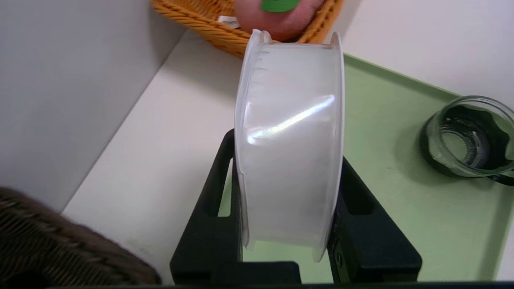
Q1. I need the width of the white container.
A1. Around 5.0 centimeters, I'd say.

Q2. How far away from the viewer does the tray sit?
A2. 26.4 centimeters.

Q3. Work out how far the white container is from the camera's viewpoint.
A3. Its depth is about 12.6 centimeters.

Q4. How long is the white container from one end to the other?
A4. 11.4 centimeters.

